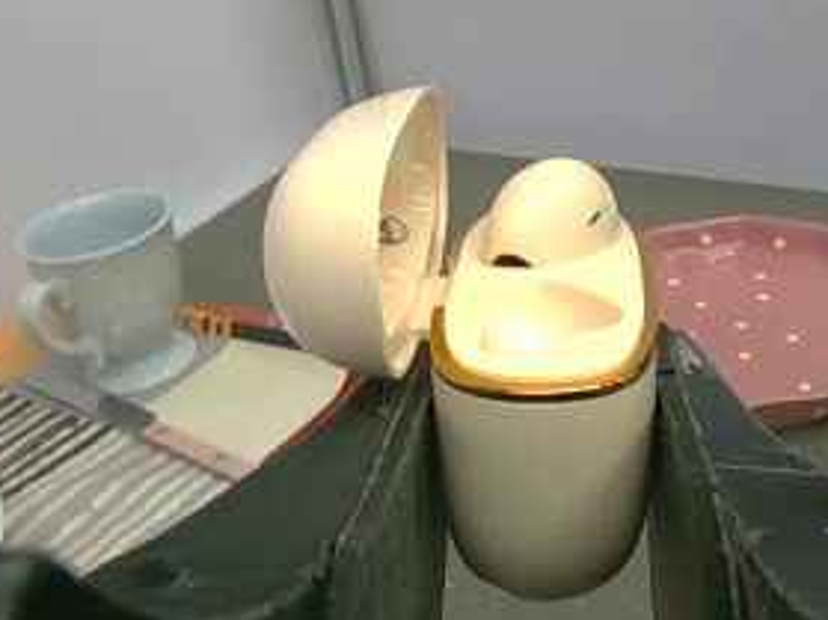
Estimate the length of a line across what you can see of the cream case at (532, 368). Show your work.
True size: about 5.3 cm
Endpoints: (338, 113), (643, 512)
Size in pixels = sqrt((643 - 338)^2 + (512 - 113)^2) = 502 px
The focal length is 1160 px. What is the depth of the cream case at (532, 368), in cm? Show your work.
Distance from the camera = focal length * true size / size in pixels = 1160 * 5.3 / 502 = 12.2 cm
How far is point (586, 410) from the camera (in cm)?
10.6
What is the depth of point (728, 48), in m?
0.844
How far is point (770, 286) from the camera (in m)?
0.669
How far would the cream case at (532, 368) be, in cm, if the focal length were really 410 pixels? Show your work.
Distance from the camera = focal length * true size / size in pixels = 410 * 5.3 / 502 = 4.3 cm
